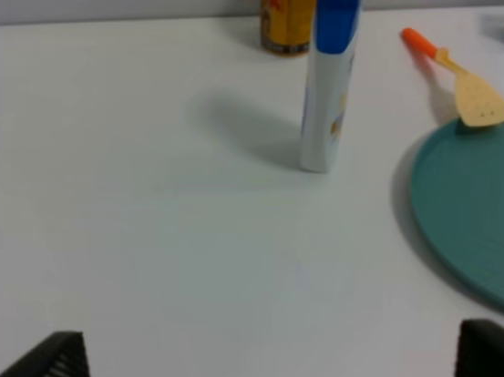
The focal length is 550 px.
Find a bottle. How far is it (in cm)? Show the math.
Location: (328, 84)
Edges: (307, 82), (348, 87)
Size in pixels = √((348 − 307)² + (87 − 82)²) = 41 px
True size ≈ 3.0 cm
Depth = focal length × true size / size in pixels = 550 × 3.0 / 41 = 40.2 cm
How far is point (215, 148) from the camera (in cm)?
48.6
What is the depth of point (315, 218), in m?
0.434
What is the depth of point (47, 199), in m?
0.443
